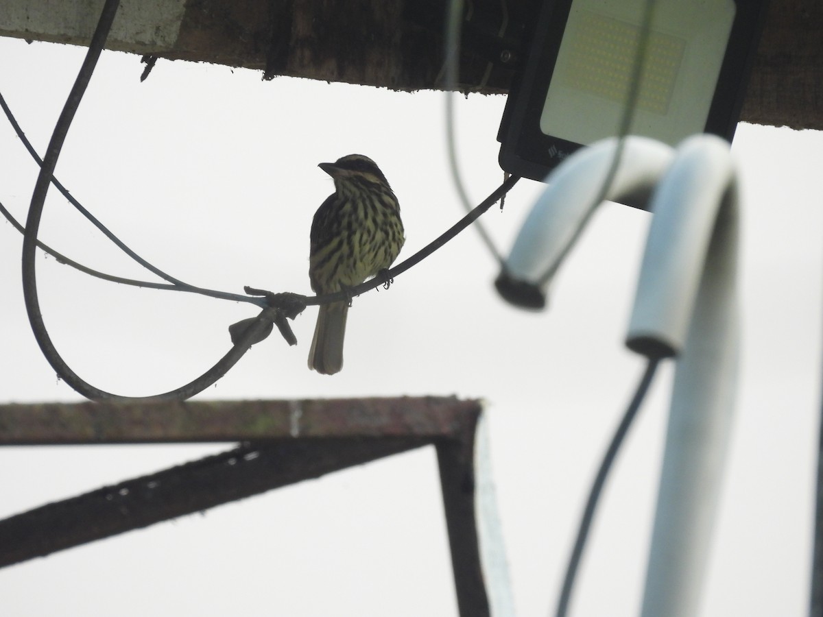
So how far away from us is the bird in this picture?
=> Around 153.5 centimetres.
In terms of distance from the camera, does the point at (278, 464) exceed the point at (75, 8)? (yes/no)
=> no
Estimate depth: the point at (668, 487).
=> Its depth is about 67.6 centimetres.
